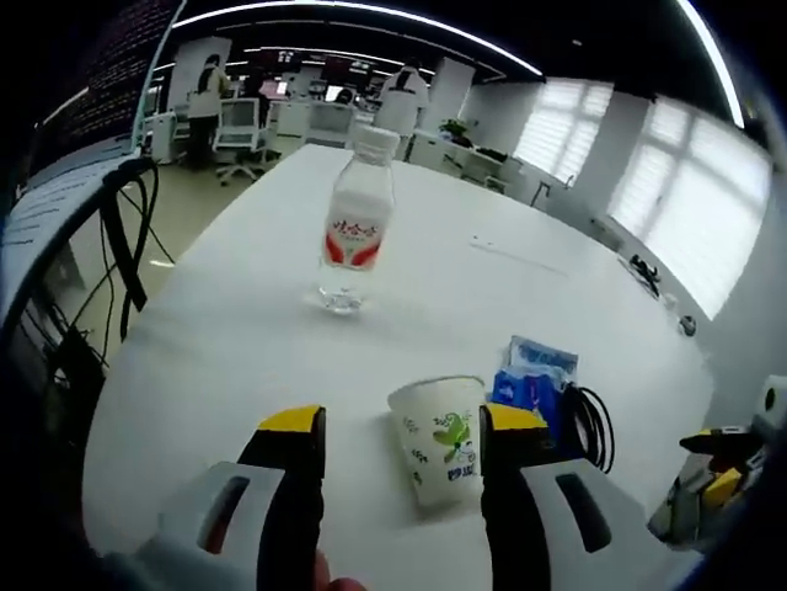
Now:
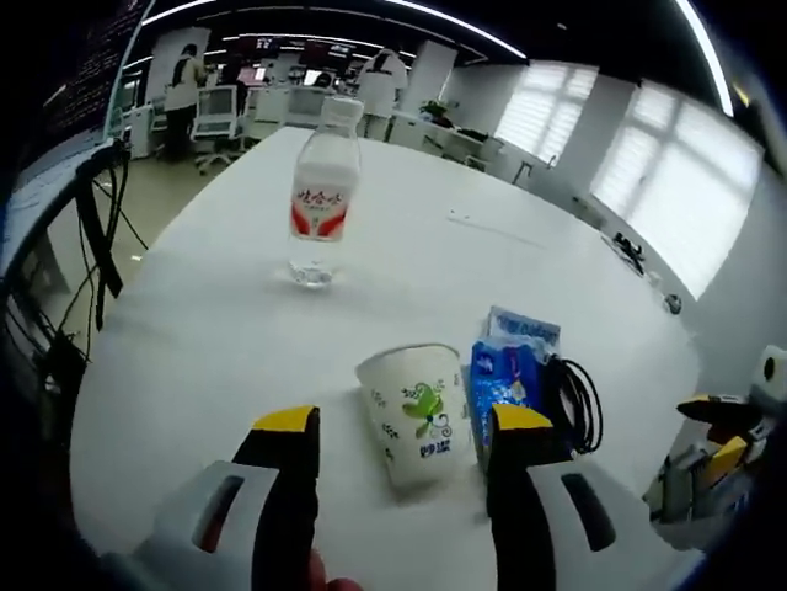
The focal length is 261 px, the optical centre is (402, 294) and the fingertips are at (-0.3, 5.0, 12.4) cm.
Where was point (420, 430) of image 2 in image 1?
[449, 456]
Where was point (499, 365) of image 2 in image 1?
[519, 392]
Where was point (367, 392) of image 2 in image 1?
[398, 418]
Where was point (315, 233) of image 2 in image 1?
[348, 262]
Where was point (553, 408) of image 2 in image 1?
[568, 435]
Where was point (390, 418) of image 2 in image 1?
[420, 444]
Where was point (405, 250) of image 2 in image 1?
[431, 277]
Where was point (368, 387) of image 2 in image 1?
[399, 414]
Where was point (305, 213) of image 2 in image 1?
[340, 243]
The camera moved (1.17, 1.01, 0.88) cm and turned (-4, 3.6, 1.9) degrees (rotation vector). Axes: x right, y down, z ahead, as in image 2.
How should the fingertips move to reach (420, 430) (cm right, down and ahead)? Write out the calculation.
Match in image 1: (449, 456)
Lens distortion: too large to triangulate
Depth: about 13.0 cm
Right of the camera: about 1.0 cm
Down from the camera: about 7.5 cm
Offset = (right, down, depth) - fingertips = (1.0, 7.5, 13.0) - (-0.3, 5.0, 12.4) = (1.3, 2.5, 0.6) cm
Between the fingers? no
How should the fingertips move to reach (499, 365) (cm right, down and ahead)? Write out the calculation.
Match in image 1: (519, 392)
Lens distortion: too large to triangulate
Depth: about 22.4 cm
Right of the camera: about 9.0 cm
Down from the camera: about 6.6 cm
Offset = (right, down, depth) - fingertips = (9.0, 6.6, 22.4) - (-0.3, 5.0, 12.4) = (9.3, 1.6, 10.0) cm
Between the fingers? no
